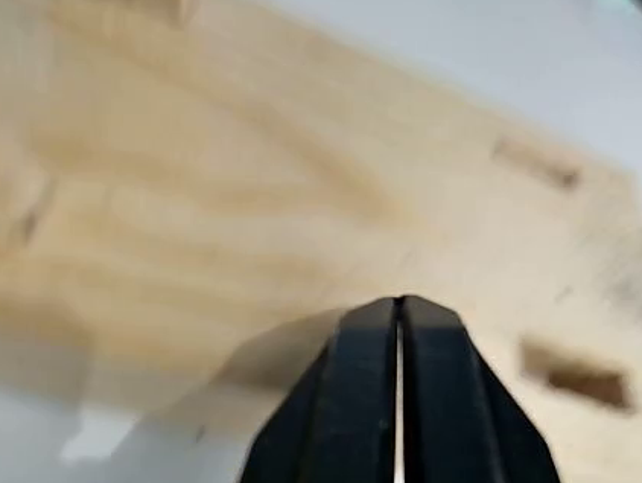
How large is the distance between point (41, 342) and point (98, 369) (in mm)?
10

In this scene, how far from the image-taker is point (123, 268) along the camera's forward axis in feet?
0.321

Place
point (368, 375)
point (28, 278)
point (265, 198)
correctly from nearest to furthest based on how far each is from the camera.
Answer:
1. point (368, 375)
2. point (28, 278)
3. point (265, 198)

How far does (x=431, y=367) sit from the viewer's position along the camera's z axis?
0.069 meters

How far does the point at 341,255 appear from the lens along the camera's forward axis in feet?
0.371

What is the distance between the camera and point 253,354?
9.4cm

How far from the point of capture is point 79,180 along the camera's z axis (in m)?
0.107

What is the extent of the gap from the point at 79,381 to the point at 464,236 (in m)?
0.098

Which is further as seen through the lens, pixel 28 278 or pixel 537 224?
pixel 537 224

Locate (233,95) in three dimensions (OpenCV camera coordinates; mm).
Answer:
(-23, -39, 136)

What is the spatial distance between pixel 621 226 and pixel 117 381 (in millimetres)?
164

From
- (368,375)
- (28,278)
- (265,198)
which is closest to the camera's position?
(368,375)

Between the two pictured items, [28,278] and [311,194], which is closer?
[28,278]

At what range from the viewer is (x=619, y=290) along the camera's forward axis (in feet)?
0.444

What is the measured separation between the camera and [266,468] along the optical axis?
59mm

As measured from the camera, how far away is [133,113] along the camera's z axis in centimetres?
12.3

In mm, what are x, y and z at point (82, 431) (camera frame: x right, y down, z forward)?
(-44, 36, 90)

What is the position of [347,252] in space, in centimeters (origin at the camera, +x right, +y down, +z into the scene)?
(0.7, 0.3, 11.4)

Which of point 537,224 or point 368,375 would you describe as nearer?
point 368,375

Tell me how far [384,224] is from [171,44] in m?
0.077

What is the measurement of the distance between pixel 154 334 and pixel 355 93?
0.098m

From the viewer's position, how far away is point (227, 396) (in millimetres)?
93
